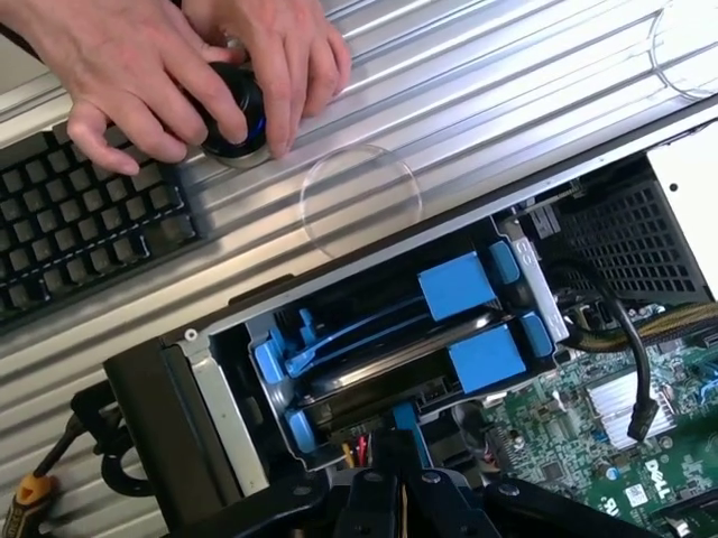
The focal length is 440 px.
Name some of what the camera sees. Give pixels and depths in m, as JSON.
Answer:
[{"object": "keyboard", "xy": [77, 225], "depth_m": 0.323}]

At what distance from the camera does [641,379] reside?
22.7 cm

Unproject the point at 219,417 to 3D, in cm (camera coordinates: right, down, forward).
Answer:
(-5.4, 5.6, 17.1)

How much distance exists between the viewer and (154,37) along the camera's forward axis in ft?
0.818

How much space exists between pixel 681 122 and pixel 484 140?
187 mm

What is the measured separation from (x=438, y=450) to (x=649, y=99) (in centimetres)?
30.6

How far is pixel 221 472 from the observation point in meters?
0.169

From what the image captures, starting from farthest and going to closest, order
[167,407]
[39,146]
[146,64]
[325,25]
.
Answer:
[39,146], [325,25], [146,64], [167,407]

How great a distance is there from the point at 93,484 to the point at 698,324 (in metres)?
0.429

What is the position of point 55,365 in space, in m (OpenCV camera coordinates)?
(-0.242, 0.074, 0.349)

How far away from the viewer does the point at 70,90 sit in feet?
0.877

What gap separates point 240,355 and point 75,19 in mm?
213

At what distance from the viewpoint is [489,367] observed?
17.9cm

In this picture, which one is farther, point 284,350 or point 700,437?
point 700,437

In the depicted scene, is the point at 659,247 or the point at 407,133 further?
the point at 407,133

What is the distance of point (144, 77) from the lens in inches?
9.98

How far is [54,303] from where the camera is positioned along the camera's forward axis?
13.18 inches

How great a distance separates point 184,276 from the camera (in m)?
0.351
